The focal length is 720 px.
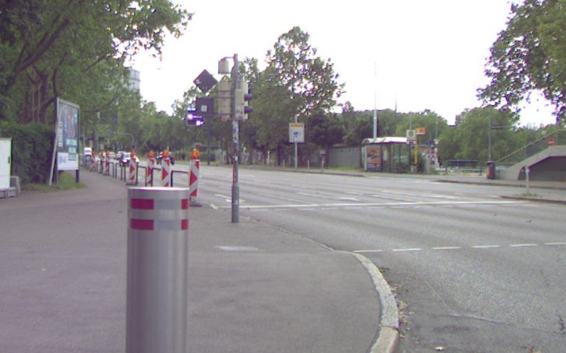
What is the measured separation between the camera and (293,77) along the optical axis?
7640 cm

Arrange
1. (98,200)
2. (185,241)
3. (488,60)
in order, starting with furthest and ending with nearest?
1. (488,60)
2. (98,200)
3. (185,241)

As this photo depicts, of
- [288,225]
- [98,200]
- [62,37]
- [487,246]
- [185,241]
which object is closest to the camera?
[185,241]

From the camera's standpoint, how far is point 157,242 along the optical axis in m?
11.2

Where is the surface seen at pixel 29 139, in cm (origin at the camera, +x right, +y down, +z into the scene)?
(-947, -133, 2605)

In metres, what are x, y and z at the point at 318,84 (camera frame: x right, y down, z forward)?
(3.39, -9.23, 78.10)

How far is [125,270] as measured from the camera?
8.17 meters

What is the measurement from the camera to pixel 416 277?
9.32m

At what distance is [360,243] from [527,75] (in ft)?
139

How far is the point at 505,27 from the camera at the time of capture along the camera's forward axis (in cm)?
5201

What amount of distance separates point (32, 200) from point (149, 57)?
28.0 m

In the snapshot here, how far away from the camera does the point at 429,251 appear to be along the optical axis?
38.9 feet

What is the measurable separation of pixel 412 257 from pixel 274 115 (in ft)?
214

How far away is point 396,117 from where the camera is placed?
212ft

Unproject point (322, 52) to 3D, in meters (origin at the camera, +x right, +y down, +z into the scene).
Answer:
(3.87, -12.58, 78.19)

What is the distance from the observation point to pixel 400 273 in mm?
9640

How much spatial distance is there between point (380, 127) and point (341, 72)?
13.5m

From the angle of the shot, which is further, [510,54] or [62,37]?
[510,54]

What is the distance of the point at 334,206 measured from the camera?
21.1m

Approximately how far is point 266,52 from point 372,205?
195 feet

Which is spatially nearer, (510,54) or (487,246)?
(487,246)

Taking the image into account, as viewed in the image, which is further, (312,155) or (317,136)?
(312,155)

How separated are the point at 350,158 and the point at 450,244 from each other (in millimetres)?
64164
